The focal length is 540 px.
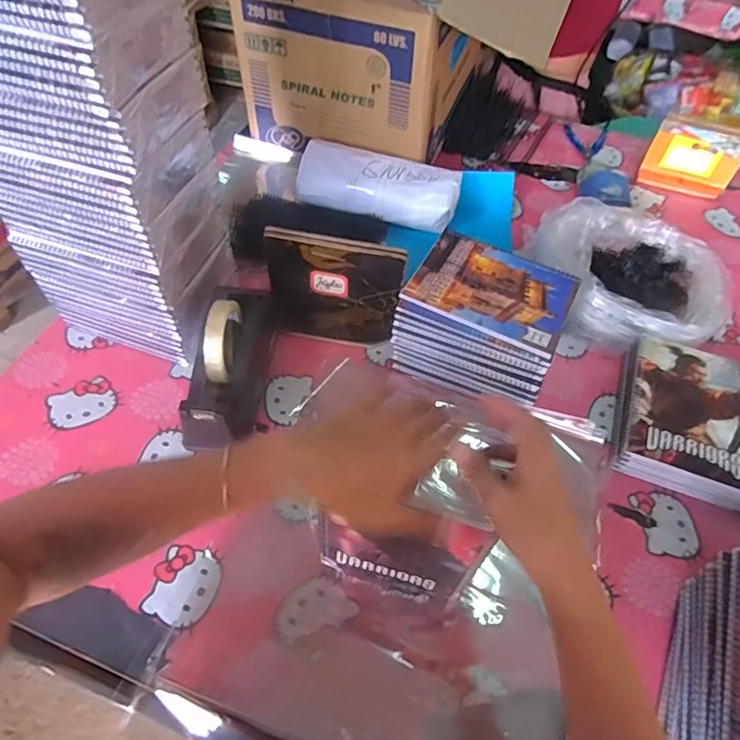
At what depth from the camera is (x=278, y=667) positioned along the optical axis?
0.574 metres

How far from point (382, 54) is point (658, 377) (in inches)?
24.84

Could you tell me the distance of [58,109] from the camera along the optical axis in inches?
19.22

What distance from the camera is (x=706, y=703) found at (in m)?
0.463

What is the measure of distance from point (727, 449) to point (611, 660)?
1.442 ft

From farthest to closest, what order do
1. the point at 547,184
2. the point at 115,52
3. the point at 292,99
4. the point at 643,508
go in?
1. the point at 547,184
2. the point at 292,99
3. the point at 643,508
4. the point at 115,52

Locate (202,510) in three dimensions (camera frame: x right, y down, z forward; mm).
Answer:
(-116, 97, 369)

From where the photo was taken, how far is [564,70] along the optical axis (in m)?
1.213

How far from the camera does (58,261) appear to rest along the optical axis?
2.184 feet

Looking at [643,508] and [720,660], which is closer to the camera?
[720,660]

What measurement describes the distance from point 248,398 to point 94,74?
1.198 ft

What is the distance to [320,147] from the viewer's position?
931 mm

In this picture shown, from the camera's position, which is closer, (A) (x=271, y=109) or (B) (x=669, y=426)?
(B) (x=669, y=426)

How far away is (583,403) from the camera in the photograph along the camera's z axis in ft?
2.430

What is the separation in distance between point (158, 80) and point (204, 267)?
0.238m

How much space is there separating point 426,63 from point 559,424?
582 mm

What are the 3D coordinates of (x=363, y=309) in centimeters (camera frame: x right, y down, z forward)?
(-1.0, -9.3, 82.5)

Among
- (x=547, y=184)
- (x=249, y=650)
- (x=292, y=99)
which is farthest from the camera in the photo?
(x=547, y=184)

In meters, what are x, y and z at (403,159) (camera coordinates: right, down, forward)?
(0.059, -0.367, 0.935)

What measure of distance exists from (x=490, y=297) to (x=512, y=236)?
0.323 m

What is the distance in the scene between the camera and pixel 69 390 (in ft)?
2.363

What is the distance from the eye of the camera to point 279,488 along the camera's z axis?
384mm
